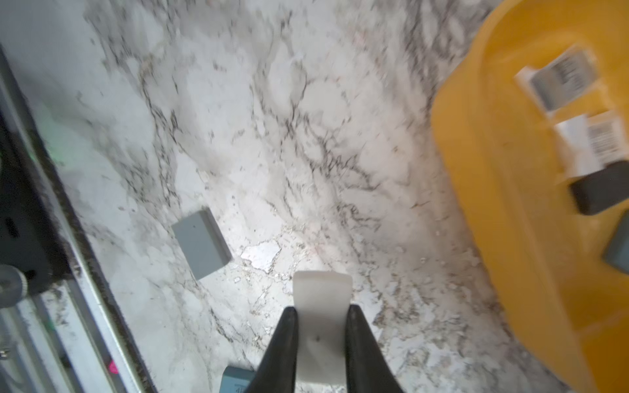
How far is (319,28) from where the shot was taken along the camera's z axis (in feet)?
0.577

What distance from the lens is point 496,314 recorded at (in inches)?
7.06

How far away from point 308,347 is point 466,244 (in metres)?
0.154

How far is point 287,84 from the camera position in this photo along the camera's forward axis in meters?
0.176

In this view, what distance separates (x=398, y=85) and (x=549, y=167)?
5.27 inches

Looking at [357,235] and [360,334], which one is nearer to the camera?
[360,334]

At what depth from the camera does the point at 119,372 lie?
0.173 metres

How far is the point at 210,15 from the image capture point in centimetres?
17.5

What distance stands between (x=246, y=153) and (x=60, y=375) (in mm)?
217

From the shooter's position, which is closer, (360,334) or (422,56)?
(360,334)

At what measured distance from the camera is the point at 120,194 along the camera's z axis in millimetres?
175

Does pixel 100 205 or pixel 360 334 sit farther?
pixel 100 205

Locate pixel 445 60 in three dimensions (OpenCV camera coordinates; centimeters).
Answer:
(10.4, -10.1, 17.7)

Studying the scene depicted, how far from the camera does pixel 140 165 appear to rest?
0.175 meters

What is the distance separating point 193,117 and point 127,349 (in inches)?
7.14

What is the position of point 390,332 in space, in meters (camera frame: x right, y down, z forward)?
(0.060, 0.104, 0.178)

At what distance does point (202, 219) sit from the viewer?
0.167 m

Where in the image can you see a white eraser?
(322,292)
